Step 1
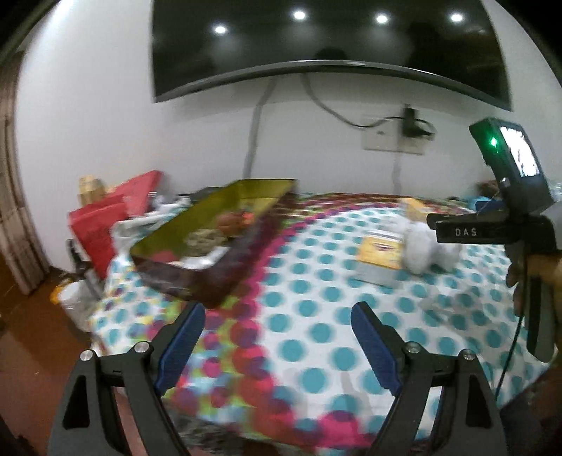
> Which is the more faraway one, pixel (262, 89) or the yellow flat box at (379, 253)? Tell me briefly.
Looks like pixel (262, 89).
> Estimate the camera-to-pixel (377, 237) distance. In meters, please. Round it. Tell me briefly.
0.27 m.
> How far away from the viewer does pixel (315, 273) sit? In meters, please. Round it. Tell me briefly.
Somewhere near 0.27 m.
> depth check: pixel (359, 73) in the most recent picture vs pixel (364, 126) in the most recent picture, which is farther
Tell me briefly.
Pixel (364, 126) in the most recent picture, it's more distant.
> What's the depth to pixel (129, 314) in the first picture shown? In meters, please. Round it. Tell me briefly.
Roughly 0.21 m from the viewpoint.
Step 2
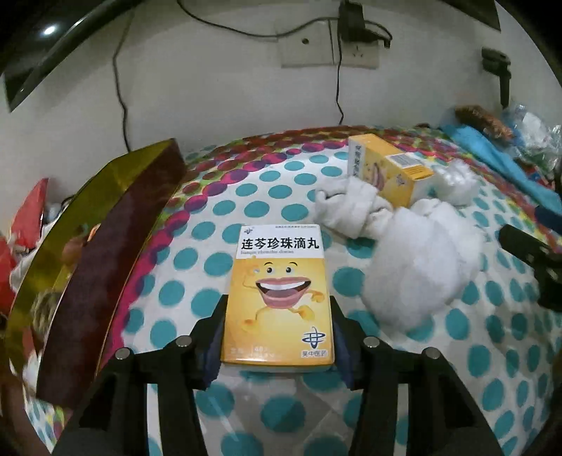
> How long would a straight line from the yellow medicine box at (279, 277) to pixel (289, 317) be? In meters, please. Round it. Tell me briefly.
Estimated: 0.02 m.
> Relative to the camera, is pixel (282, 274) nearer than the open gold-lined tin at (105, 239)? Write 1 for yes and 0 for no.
1
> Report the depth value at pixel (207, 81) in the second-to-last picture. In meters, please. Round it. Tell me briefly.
0.36 m from the camera.
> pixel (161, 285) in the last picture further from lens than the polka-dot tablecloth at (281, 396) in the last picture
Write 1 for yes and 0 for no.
1
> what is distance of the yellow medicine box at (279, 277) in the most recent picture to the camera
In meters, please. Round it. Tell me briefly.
Roughly 0.11 m.
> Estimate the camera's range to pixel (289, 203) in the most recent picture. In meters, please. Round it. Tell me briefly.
0.20 m or so.
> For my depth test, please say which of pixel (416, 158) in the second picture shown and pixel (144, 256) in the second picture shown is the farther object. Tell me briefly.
Pixel (416, 158) in the second picture shown, I'd say.
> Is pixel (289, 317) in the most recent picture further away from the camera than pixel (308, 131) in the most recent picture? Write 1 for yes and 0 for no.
0
